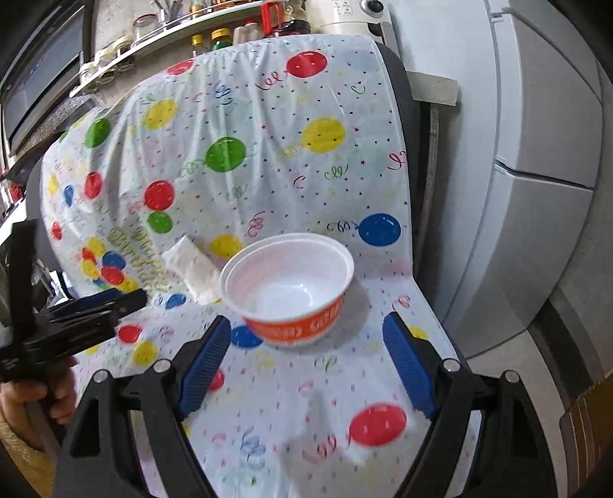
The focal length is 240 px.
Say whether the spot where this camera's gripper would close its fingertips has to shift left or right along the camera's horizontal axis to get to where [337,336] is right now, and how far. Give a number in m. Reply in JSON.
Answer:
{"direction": "right", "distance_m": 0.034}

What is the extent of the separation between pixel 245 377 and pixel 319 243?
17.6 centimetres

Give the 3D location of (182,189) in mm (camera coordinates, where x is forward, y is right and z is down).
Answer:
(261, -157, -87)

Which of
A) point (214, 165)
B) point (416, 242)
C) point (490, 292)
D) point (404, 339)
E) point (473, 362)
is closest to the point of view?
point (404, 339)

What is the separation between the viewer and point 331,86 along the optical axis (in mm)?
221

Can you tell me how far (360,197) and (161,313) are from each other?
0.333m

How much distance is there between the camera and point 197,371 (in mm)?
76

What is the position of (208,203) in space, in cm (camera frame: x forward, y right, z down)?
(27.5, -12.3, -6.9)

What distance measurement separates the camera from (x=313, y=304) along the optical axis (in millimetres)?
296

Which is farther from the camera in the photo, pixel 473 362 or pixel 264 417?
pixel 473 362

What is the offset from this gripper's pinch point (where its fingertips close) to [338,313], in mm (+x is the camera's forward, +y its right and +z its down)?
(113, 32, 21)

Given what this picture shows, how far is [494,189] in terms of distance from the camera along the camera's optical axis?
0.279 meters

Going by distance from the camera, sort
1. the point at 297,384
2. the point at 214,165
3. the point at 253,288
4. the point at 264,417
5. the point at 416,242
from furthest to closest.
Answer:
1. the point at 416,242
2. the point at 253,288
3. the point at 214,165
4. the point at 297,384
5. the point at 264,417

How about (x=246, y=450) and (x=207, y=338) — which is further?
(x=246, y=450)

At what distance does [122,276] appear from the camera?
310mm

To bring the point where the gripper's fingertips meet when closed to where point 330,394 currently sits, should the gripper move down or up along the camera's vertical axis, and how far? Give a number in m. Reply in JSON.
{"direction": "down", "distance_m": 0.091}

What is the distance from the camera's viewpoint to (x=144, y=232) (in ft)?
0.936

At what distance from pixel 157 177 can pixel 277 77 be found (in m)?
0.196

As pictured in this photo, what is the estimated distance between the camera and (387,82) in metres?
0.211

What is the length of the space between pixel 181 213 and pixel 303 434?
288 millimetres

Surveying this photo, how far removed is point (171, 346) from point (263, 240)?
0.183m

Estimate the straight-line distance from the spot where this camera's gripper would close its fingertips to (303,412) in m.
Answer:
0.117

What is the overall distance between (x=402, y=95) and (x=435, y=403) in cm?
30.2

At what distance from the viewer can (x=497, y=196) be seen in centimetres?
27.5

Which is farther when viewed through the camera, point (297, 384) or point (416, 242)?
point (416, 242)

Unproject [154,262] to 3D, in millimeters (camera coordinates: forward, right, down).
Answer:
(315, -238, 6)

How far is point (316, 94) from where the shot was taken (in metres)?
0.226
